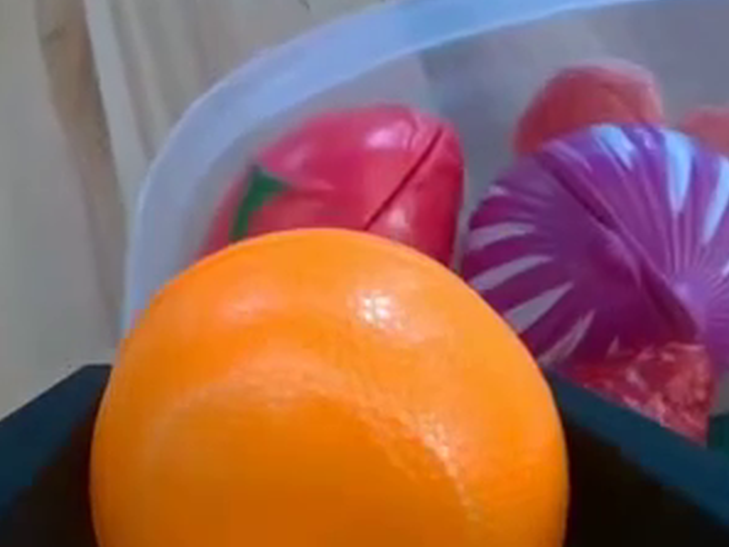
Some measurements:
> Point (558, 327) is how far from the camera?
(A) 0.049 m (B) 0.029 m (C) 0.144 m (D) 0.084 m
C
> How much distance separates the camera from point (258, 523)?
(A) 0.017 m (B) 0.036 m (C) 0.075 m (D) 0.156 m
C
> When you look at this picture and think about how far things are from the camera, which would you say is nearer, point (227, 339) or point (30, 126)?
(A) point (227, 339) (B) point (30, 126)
A
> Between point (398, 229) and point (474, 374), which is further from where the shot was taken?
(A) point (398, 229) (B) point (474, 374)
A
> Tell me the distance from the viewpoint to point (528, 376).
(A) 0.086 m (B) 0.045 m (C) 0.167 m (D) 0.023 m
A
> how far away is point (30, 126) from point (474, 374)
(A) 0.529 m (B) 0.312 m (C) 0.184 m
C
